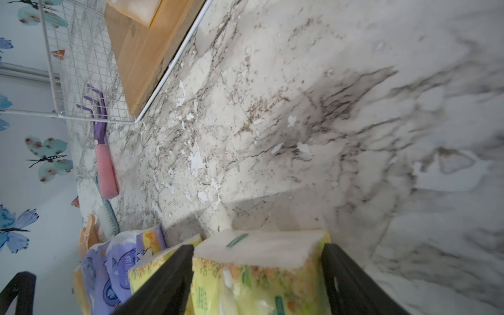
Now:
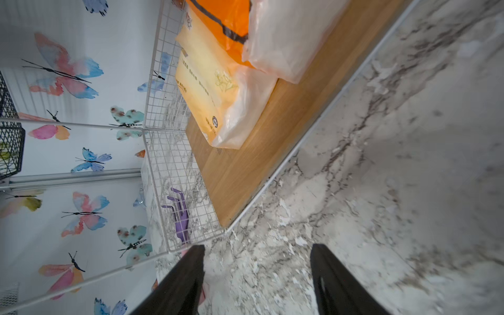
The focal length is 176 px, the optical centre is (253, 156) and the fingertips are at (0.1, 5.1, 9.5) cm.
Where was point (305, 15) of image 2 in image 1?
out of view
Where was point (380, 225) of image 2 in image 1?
[237, 88]
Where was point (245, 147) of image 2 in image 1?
[153, 24]
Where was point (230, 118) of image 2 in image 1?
out of view
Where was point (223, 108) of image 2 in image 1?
out of view
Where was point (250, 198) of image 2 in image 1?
[155, 82]
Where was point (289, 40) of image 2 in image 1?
out of view
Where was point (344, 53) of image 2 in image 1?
out of view
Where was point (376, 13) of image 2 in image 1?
out of view
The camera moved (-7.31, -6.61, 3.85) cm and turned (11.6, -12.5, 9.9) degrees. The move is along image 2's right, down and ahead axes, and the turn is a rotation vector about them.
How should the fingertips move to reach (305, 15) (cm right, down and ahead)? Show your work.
In image 1: out of view, so can't triangulate
Depth ≈ 10.4 cm
Right of the camera ≈ 3.1 cm
Down from the camera ≈ -7.8 cm
From the fingertips = (right, down, depth) − fingertips = (3.1, -7.8, 10.4) − (0.1, 5.1, 9.5) = (3.0, -12.9, 0.9) cm
Would closing now pinch that exact spot? no
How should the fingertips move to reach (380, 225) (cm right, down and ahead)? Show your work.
In image 1: (237, 88)
Lens distortion: small
Corrected for the turn = (237, 88) rotated by (-11.6, 12.5, -9.9) degrees = (267, 127)
Shift in x = 267 − 380 = -113 px
Pixels from centre = 267 − 253 = 14 px
Depth = (focal length × move right − pixels from centre × move ahead) / shift = (176 × (-7.31) − 14 × 3.85) / (-113) = (-1286.56 − 53.9) / (-113) = -1340.46 / (-113) = 11.9 cm
Right of the camera ≈ 8.6 cm
Down from the camera ≈ 4.3 cm
From the fingertips = (right, down, depth) − fingertips = (8.6, 4.3, 11.9) − (0.1, 5.1, 9.5) = (8.5, -0.8, 2.4) cm
Would closing now pinch that exact spot? no
